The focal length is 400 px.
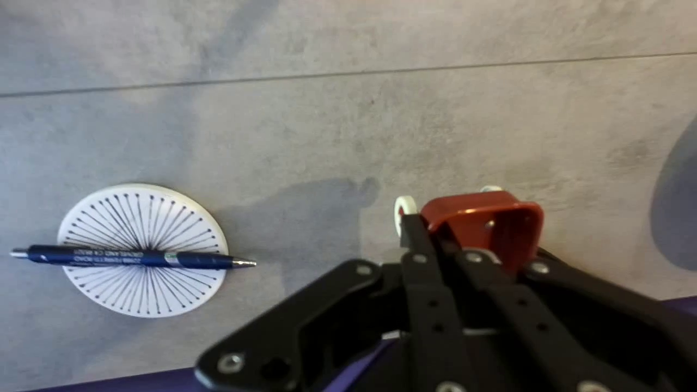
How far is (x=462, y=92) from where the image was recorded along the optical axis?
0.845ft

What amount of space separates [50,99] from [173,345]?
203mm

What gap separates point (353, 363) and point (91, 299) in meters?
0.259

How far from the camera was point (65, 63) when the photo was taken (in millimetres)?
218

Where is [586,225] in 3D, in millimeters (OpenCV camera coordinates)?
(191, 23, 325)

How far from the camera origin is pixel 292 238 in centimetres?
29.3

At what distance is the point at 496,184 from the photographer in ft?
0.967

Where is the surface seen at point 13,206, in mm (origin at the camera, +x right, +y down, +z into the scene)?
(-211, 5, 251)

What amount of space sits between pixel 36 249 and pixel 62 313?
0.228 ft

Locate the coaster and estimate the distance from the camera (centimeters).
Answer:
(147, 218), 26.0 centimeters

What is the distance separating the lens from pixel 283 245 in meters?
0.295

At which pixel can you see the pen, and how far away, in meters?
[134, 257], 0.260 meters

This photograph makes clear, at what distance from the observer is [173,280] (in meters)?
0.284

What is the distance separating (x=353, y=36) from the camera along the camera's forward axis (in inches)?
9.14

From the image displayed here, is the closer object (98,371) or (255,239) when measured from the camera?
(255,239)

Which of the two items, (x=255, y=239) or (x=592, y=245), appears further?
(x=592, y=245)

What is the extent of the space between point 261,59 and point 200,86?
39mm

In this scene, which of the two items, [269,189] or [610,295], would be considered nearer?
[610,295]

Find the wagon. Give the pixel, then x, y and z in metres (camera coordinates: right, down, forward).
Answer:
[478, 218], at (0.053, 0.008, 0.165)

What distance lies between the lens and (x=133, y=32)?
215 mm
